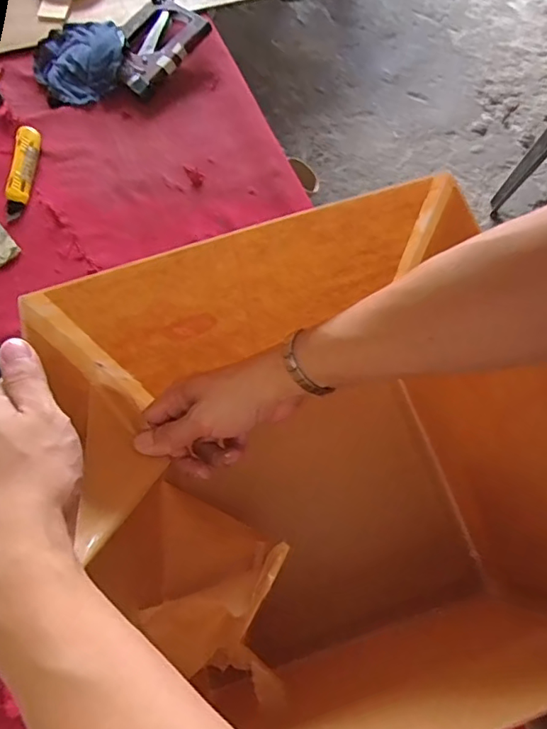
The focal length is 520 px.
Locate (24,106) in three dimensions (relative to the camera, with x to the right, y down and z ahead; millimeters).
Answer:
(-380, -395, 782)

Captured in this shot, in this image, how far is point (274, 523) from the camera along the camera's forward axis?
0.619m

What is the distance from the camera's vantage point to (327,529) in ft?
2.005

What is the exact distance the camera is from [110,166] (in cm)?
73.9

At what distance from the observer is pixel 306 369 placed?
35.5cm

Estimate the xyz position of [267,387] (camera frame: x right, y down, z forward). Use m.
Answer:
(-0.004, 0.016, 0.375)

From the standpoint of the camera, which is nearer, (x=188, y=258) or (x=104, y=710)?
(x=104, y=710)

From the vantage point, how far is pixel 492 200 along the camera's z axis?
1.577m

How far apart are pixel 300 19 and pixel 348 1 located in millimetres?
227

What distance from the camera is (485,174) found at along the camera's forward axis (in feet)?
5.331

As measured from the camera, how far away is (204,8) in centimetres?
83.8

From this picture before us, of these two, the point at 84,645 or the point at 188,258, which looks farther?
the point at 188,258

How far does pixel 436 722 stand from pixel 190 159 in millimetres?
699

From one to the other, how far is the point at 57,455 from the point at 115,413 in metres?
0.138

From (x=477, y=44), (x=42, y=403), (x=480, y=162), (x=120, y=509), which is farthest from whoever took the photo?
(x=477, y=44)

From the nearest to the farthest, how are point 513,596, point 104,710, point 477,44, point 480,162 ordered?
point 104,710, point 513,596, point 480,162, point 477,44

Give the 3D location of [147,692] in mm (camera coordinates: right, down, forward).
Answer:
(-54, 140, 231)

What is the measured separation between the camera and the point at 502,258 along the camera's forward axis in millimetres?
250

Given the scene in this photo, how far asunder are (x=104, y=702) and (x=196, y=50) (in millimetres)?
857

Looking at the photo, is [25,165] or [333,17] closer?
[25,165]

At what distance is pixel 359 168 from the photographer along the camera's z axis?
164.6cm

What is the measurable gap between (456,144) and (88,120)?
131.0 cm

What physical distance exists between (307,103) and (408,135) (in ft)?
1.195
